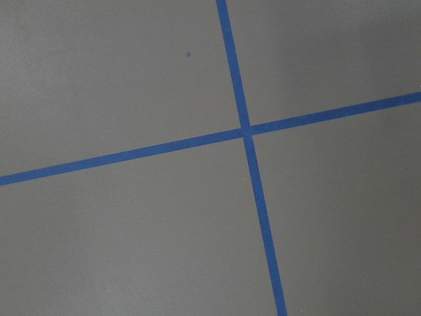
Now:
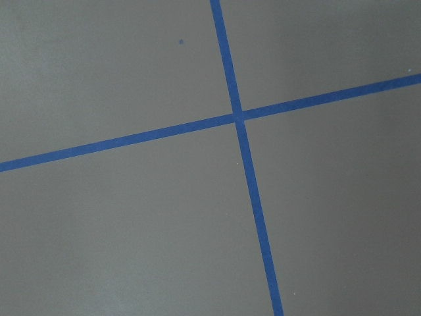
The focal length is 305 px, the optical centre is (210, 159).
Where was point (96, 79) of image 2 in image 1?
[102, 92]
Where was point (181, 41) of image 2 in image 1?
[188, 54]
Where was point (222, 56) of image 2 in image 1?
[231, 69]
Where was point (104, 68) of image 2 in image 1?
[110, 81]
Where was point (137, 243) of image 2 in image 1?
[143, 259]
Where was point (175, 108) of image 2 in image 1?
[182, 123]
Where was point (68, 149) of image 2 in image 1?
[72, 162]
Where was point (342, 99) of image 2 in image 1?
[352, 114]
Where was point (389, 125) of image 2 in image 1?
[400, 141]
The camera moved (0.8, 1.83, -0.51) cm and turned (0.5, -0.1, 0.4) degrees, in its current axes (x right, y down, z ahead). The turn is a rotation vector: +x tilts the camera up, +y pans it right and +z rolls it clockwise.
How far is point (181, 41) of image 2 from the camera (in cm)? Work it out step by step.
Match in image 1: (188, 54)
Lens distortion: small
Without the rotation = (188, 54) rotated by (-0.5, 0.1, -0.4) degrees = (188, 57)
Shift in y = 57 - 41 = 16 px
Pixels from centre = 57 - 159 = -102 px
Depth = (focal length × move down - pixels from centre × move ahead) / shift = (305 × 1.83 - (-102) × (-0.51)) / 16 = (558.15 - 52.02) / 16 = 506.13 / 16 = 31.6 cm
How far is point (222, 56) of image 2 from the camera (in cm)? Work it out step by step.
Match in image 1: (231, 69)
Lens distortion: small
Without the rotation = (231, 69) rotated by (-0.5, 0.1, -0.4) degrees = (231, 72)
Shift in y = 72 - 56 = 16 px
Pixels from centre = 72 - 159 = -87 px
Depth = (focal length × move down - pixels from centre × move ahead) / shift = (305 × 1.83 - (-87) × (-0.51)) / 16 = (558.15 - 44.37) / 16 = 513.78 / 16 = 32.1 cm
